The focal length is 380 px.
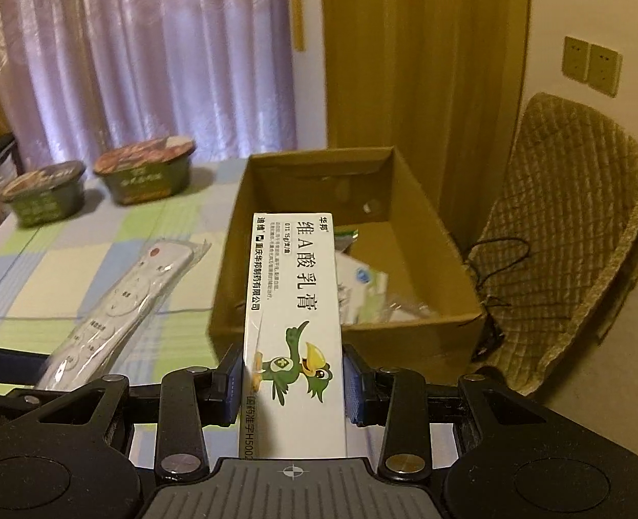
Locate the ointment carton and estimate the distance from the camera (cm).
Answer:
(291,312), 13.9 cm

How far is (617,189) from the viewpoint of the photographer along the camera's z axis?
0.498 meters

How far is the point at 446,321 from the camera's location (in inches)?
10.60

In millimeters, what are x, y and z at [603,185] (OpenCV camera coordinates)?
(509, -130, 535)

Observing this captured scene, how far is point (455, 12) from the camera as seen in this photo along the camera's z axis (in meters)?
0.672

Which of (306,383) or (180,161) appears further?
(180,161)

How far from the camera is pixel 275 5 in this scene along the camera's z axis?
1.278 meters

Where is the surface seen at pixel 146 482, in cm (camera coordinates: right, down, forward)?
(-2.8, 3.7, 5.1)

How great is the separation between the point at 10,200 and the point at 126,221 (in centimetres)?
27.3

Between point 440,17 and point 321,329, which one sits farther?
point 440,17

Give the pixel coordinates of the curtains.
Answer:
(130, 35)

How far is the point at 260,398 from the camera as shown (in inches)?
4.70

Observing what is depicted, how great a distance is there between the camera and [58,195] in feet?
2.017

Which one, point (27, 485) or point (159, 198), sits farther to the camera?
point (159, 198)

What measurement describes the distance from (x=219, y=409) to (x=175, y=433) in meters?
0.031

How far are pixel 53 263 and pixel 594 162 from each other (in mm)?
980

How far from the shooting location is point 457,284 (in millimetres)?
323

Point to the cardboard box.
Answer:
(347, 312)

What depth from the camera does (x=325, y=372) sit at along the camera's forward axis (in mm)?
126

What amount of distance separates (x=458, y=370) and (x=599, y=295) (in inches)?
17.26
